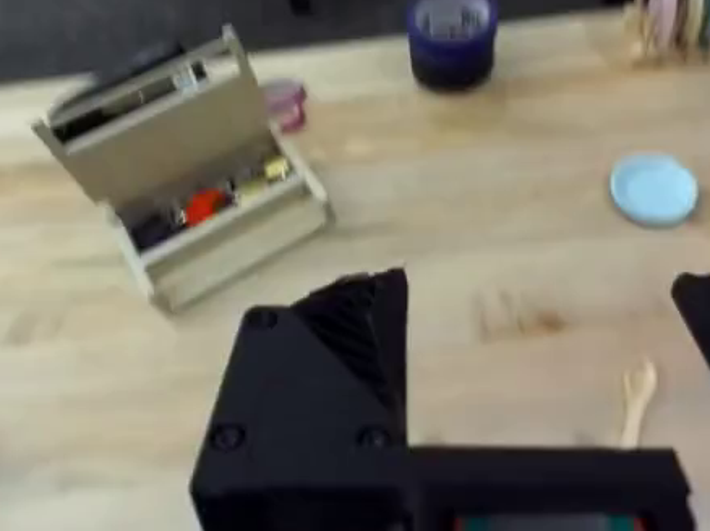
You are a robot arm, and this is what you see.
1. Can I get the width of the wooden toolbox in metres?
0.176
2. Could you estimate how far the wooden toolbox is from the camera in metres?
0.542
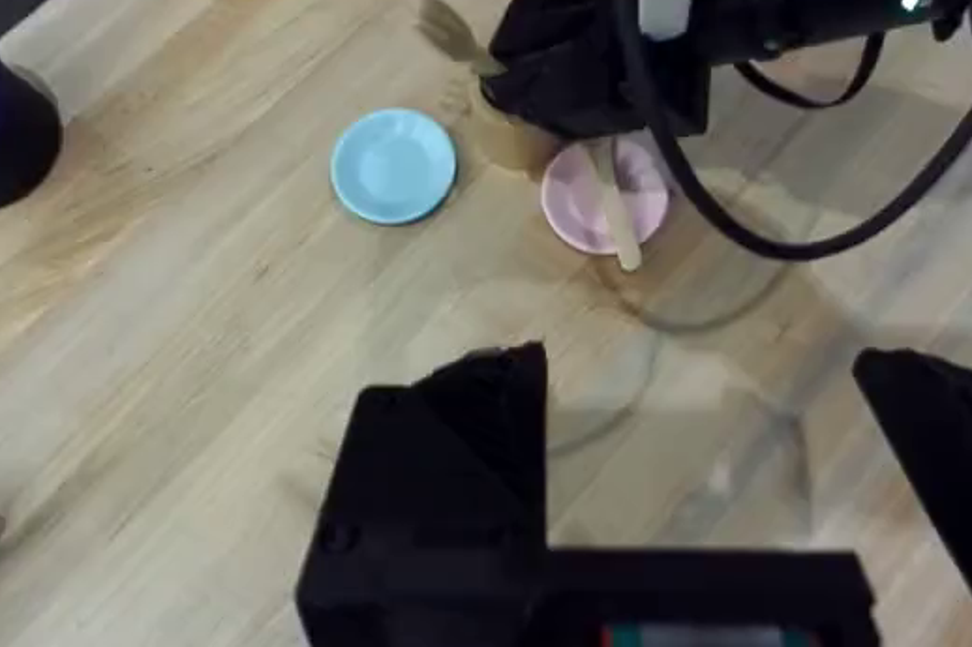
3. Can I get the width of the light blue plate located at column 393, row 156 in metres?
0.079
4. Could you estimate how far the small pink plate located at column 573, row 207 is from the camera in metres?
0.435
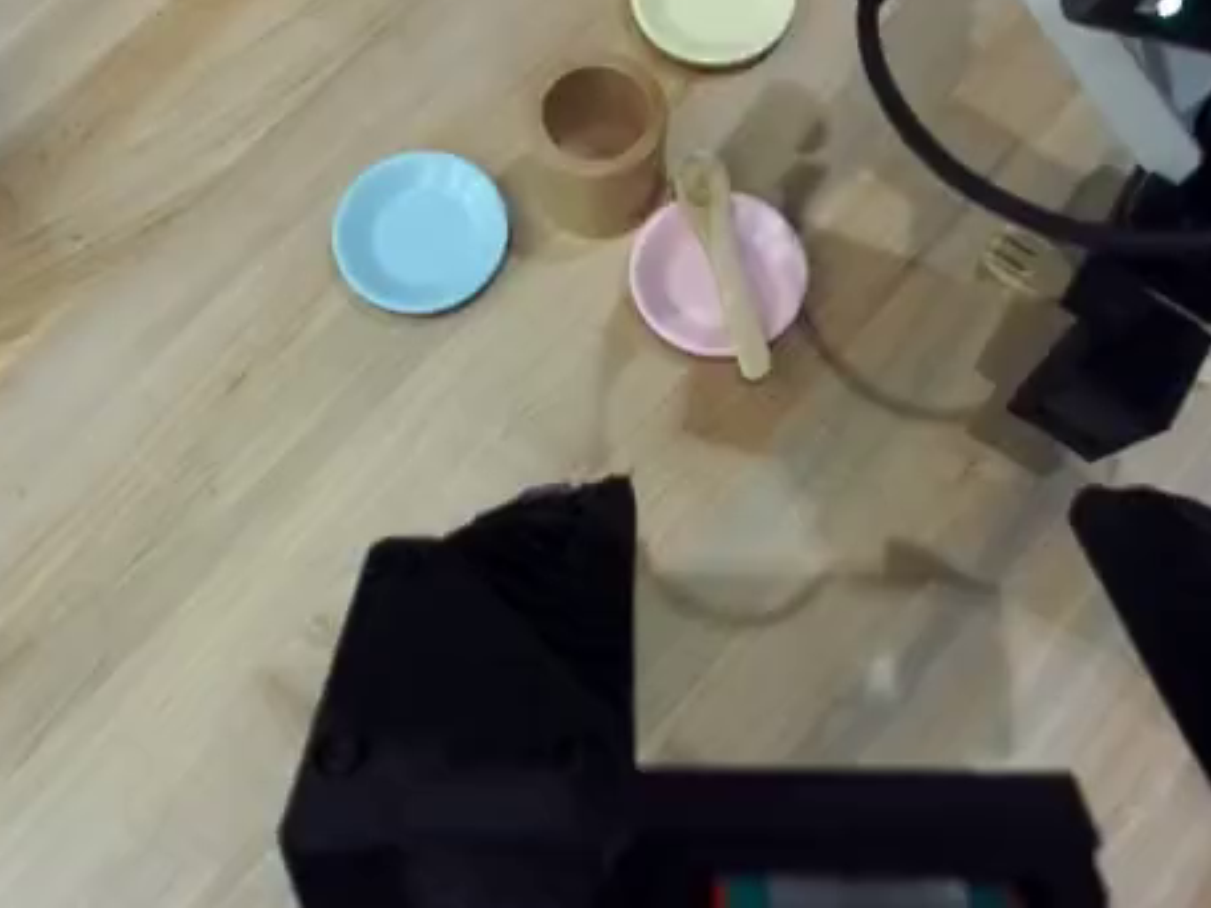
5. Can I get the width of the brown cup in metres?
0.053
6. Could you estimate how far the brown cup is from the camera in metres?
0.428
